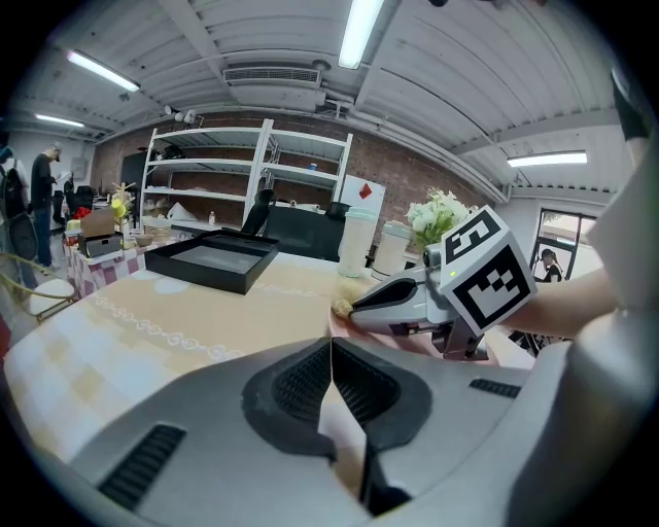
1. Depth estimate for the spot at pixel (373, 318), please. Report lengths in centimetres. Format: JSON
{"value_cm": 16.6}
2. From the camera's point of view, is the spot at pixel (248, 312) more than 40 cm away? Format: JSON
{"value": false}
3. hey which is further back, the spot at pixel (203, 172) or the spot at pixel (429, 240)
Format: JSON
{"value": "spot at pixel (203, 172)"}
4. Checking: how far is the spot at pixel (277, 324) from my camera right now? Report lengths in centimetres. Format: JSON
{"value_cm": 18.9}
